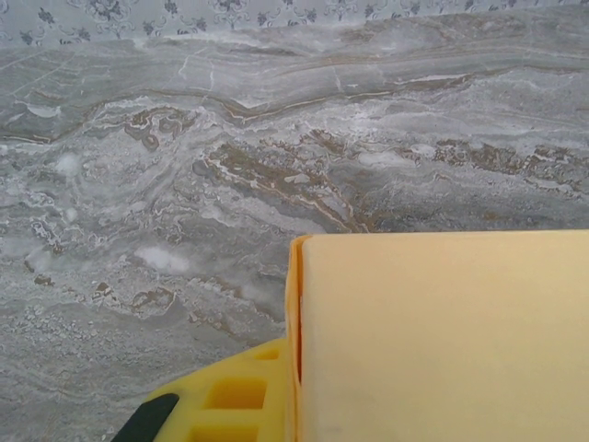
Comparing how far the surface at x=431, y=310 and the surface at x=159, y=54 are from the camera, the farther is the surface at x=159, y=54.
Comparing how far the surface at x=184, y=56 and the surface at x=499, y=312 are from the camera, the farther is the surface at x=184, y=56.
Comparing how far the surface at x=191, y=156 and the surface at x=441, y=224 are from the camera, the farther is the surface at x=191, y=156.
